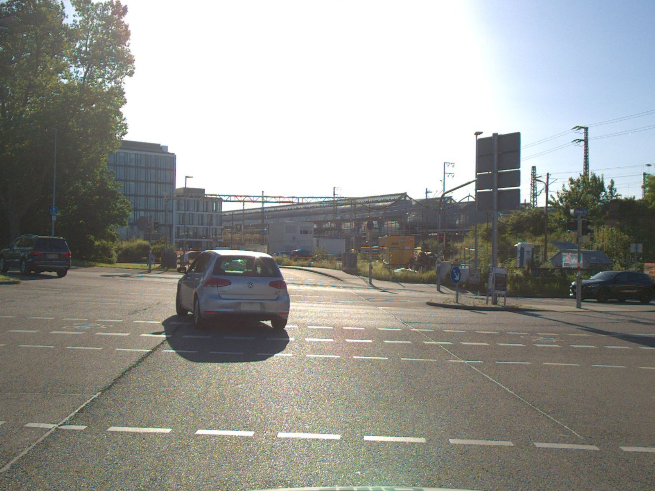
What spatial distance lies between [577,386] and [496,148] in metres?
16.6

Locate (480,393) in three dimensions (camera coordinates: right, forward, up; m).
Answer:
(1.67, 7.22, -1.54)

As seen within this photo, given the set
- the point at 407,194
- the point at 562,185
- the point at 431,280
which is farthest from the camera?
the point at 562,185

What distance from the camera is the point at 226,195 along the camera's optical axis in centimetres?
5073

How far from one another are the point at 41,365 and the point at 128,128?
4905cm

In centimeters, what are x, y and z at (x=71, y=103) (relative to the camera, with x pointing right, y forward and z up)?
(-1839, 4775, 975)

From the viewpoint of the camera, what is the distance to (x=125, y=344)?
1012 cm

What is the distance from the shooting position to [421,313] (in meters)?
17.9

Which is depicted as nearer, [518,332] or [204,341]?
[204,341]

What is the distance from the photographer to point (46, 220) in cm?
5021

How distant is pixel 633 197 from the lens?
164 ft

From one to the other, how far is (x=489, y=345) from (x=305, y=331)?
11.2ft

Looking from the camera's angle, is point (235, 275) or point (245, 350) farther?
point (235, 275)

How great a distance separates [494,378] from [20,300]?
1358 centimetres

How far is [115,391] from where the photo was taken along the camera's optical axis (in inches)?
272

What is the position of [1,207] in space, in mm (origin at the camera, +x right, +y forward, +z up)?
(-24175, 49384, 2673)

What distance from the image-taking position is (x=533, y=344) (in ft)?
38.4

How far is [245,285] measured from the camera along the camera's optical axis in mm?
11566

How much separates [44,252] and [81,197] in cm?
2216

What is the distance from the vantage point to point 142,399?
6.56 metres

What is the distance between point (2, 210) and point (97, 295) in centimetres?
4195

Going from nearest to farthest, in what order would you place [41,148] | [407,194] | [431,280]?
[431,280] < [41,148] < [407,194]

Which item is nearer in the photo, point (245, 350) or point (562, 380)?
point (562, 380)
